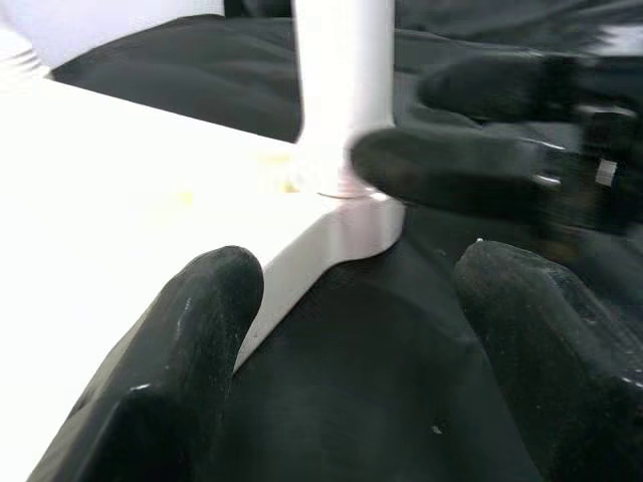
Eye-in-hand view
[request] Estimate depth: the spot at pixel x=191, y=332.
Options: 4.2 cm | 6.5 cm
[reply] 6.5 cm
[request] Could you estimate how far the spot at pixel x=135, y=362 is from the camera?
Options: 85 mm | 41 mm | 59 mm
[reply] 59 mm
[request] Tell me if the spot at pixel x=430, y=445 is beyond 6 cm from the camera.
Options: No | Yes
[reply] Yes
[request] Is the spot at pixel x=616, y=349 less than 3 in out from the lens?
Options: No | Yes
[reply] Yes
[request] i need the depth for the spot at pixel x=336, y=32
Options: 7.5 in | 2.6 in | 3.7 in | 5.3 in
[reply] 5.3 in
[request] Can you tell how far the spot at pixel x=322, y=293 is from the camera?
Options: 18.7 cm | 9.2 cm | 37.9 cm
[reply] 18.7 cm
